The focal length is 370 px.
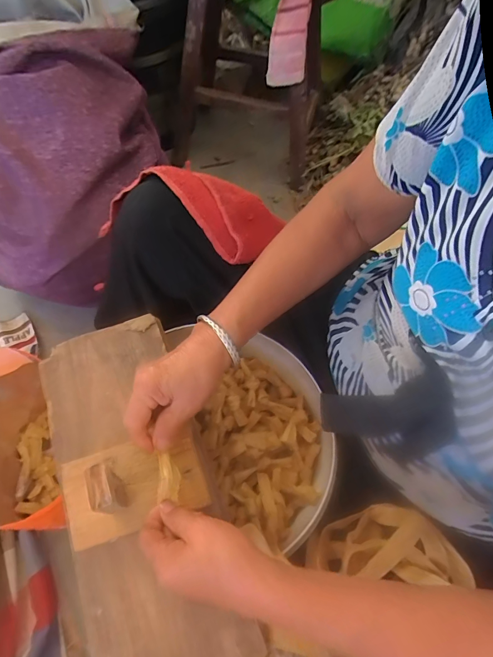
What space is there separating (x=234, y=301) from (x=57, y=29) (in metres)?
0.621

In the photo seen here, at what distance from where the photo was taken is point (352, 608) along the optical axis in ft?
0.850

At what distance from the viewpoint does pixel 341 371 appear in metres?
0.425

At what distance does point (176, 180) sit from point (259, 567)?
37.9 centimetres

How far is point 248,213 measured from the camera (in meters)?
0.418

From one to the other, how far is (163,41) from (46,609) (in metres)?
1.101

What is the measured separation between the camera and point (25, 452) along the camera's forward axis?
63.8 cm

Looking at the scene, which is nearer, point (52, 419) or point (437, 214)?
point (437, 214)

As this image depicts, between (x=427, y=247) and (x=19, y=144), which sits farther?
(x=19, y=144)

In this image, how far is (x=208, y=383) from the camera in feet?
1.157

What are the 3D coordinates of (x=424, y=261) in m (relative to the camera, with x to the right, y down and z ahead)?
(0.137, -0.050, 0.305)

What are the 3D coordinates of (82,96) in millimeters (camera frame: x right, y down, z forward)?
(-255, -354, 584)

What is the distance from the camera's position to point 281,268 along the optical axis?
386 millimetres

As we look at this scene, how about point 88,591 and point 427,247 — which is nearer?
point 427,247

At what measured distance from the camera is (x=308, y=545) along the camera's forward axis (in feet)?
1.349

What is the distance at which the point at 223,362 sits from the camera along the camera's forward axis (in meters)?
0.358

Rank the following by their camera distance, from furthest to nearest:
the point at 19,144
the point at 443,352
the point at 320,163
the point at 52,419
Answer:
the point at 320,163 → the point at 19,144 → the point at 52,419 → the point at 443,352

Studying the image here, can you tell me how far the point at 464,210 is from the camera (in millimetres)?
270

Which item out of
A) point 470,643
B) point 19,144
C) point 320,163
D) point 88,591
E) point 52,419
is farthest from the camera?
point 320,163

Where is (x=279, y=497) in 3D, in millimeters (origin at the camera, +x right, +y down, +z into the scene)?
(40, 218, 465)

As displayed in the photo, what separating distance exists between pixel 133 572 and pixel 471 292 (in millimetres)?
393

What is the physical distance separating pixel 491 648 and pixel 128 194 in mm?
504

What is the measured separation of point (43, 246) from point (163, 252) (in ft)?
0.714
